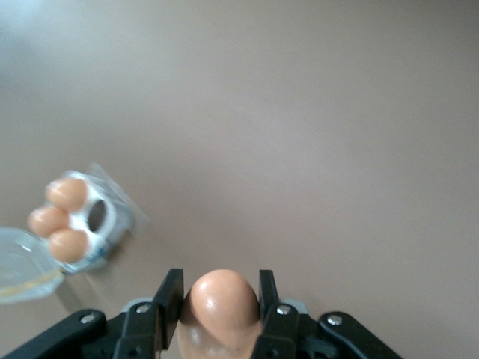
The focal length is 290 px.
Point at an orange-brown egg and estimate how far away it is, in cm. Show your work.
Location: (46, 220)
Edge pixels: (30, 228), (64, 211)
Apparent span = sqrt((64 - 30)^2 + (228 - 211)^2) = 38 px
Actual span: about 4.4 cm
Distance = focal length * actual span / apparent span = 290 * 4.4 / 38 = 33.6 cm
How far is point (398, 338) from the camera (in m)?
0.24
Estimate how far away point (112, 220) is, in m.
0.33
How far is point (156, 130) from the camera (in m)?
0.38
